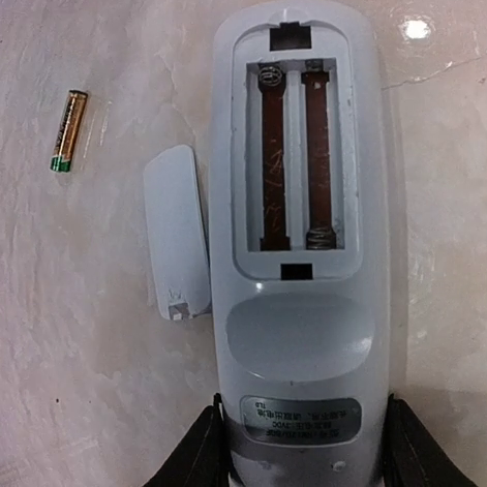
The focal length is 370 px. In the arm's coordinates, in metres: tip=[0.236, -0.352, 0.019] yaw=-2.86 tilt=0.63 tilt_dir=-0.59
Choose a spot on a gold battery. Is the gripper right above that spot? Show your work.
Gold battery: at (75, 104)
Spot straight below the gripper: (303, 420)
Gap right in the image ≈ -0.126 m
Gap up in the image ≈ 0.123 m
Image right, in the arm's axes = (cos(yaw), sin(yaw)) = (cos(-2.86), sin(-2.86)) = (-0.961, -0.278)
Image up, in the arm's axes = (-sin(yaw), cos(yaw)) = (0.278, -0.961)
Move = gap right * image right + gap up * image up = -0.126 * (-0.961, -0.278) + 0.123 * (0.278, -0.961) = (0.155, -0.083) m
Goal = tip + move = (0.236, -0.352) + (0.155, -0.083) = (0.391, -0.435) m
Distance to move = sqrt(0.155^2 + (-0.083)^2) = 0.176 m
Lined up (within 0.02 m)? 0.176 >= 0.02, so no
